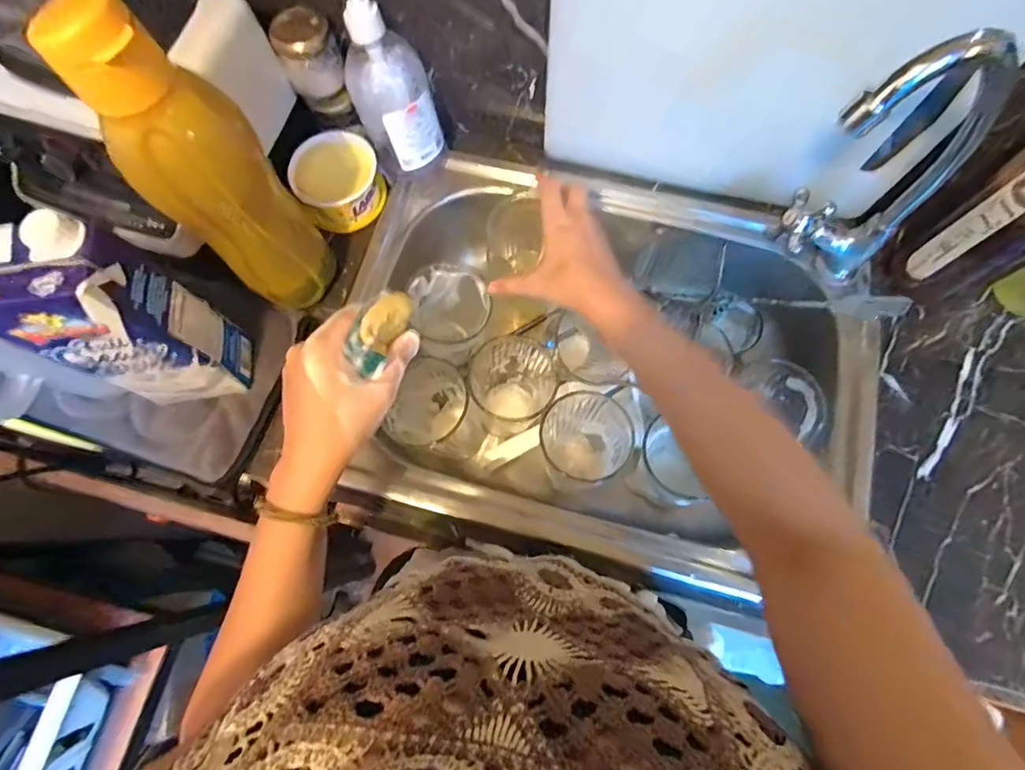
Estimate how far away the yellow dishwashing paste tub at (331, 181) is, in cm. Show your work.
Edge pixels: (337, 129), (337, 233)
Real size ≈ 11.2 cm
Size in the image = 233 − 129 = 104 px
Focal length ≈ 490 px
Distance from the camera = focal length × real size / size in the image = 490 × 11.2 / 104 = 52.8 cm
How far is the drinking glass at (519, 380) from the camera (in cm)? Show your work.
Edge pixels: (506, 335), (506, 437)
Real size ≈ 11.6 cm
Size in the image = 437 − 335 = 102 px
Distance from the camera = focal length × real size / size in the image = 490 × 11.6 / 102 = 55.7 cm
